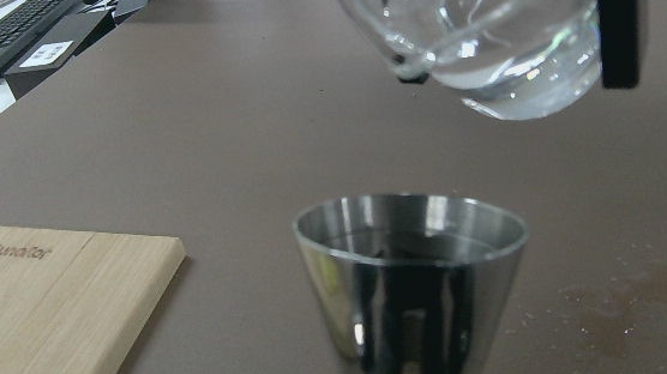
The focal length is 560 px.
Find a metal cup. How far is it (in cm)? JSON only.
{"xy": [412, 272], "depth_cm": 9.5}
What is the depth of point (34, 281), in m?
0.347
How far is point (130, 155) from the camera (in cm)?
49.3
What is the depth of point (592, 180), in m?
0.395
